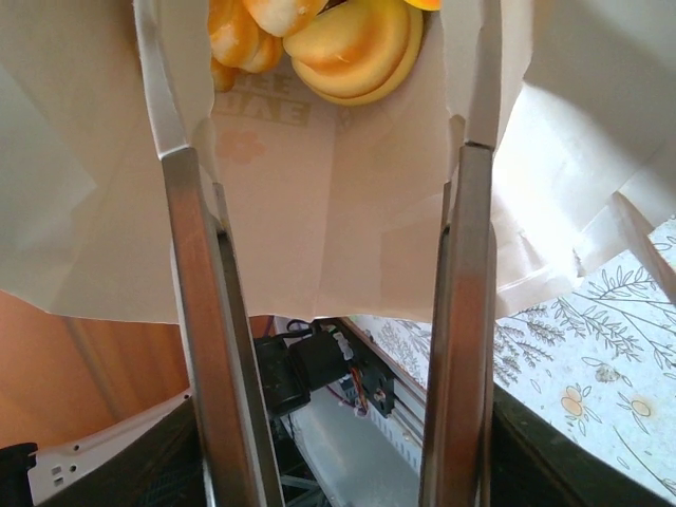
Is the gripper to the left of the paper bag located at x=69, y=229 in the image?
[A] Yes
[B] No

[B]

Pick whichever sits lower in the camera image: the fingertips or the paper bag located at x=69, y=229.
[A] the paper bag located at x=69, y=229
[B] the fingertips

[B]

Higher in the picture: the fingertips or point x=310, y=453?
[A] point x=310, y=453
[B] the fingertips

[B]

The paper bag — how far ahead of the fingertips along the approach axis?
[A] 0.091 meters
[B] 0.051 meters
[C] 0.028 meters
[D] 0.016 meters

[A]

